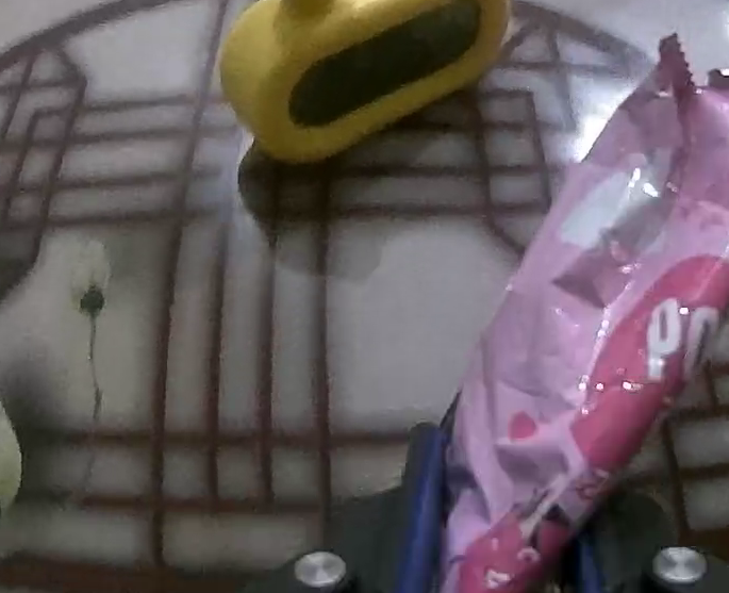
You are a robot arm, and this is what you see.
Looking at this photo, what's the depth of the spot at (4, 494)? Give it in centimetres.

Relative to the camera, the spot at (4, 494) sits at a depth of 15.4 cm.

Along the viewing direction, how far away is the spot at (407, 269)? Give it in centimetres.

From where the picture was taken, the spot at (407, 269) is about 17.8 cm away.

Depth comparison between the spot at (680, 254) and the spot at (218, 563): which is farther?

Of the two, the spot at (680, 254) and the spot at (218, 563), the farther is the spot at (218, 563).

Checking: how far is the spot at (693, 16) from my camera right now? Give it in centimetres.

The z-distance from the camera to the spot at (693, 16) is 22.6 cm.

Distance, the spot at (218, 563) to the spot at (680, 254)? Give it in centimetres.

distance from the spot at (218, 563) to the spot at (680, 254) is roughly 12.3 cm

